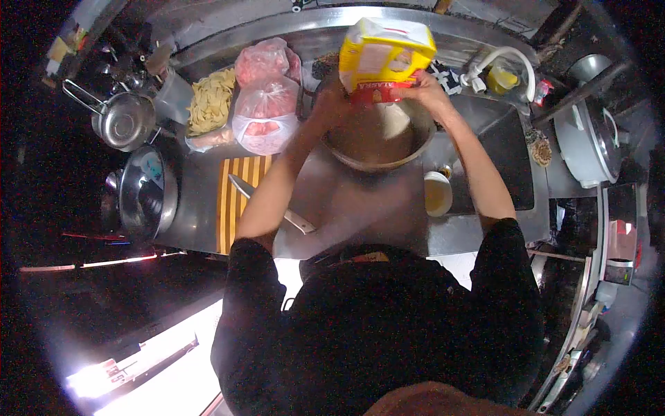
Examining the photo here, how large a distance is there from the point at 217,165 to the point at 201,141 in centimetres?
10.8

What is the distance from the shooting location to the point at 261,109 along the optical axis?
42.5 cm

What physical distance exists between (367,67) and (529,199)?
27.88 inches

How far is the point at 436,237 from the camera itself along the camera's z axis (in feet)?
1.780

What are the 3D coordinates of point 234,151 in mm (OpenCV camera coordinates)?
(-334, -164, 609)

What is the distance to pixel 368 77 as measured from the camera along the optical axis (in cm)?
32.1

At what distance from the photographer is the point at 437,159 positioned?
2.977ft

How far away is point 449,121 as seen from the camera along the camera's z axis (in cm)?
30.8

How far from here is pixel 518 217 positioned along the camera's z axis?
0.533 m

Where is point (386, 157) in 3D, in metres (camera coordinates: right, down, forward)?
(0.129, -0.123, 0.559)

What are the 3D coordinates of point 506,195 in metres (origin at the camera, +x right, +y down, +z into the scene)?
(0.285, -0.012, 0.279)

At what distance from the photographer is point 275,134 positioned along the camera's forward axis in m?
0.471

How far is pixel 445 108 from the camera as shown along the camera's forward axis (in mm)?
307

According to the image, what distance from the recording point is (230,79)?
20.50 inches
